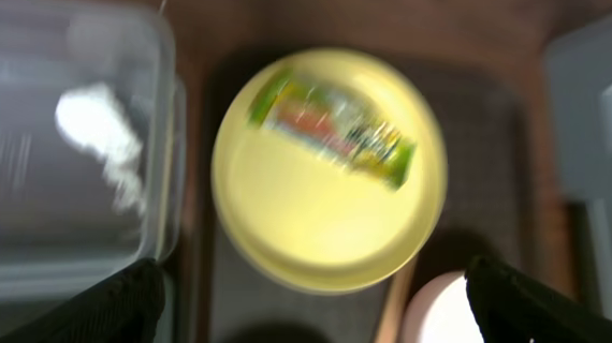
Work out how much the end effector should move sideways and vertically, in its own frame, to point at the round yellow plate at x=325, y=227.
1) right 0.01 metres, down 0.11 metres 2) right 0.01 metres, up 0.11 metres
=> 1
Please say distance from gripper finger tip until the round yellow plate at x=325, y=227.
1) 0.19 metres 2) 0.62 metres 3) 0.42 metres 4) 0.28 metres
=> 1
